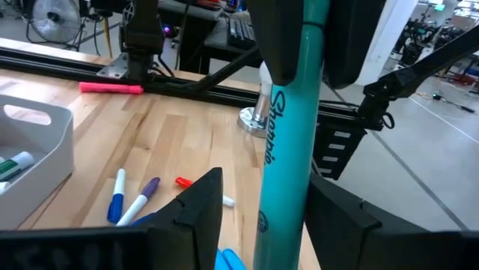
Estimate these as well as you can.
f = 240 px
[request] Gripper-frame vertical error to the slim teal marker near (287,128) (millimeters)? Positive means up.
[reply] +29
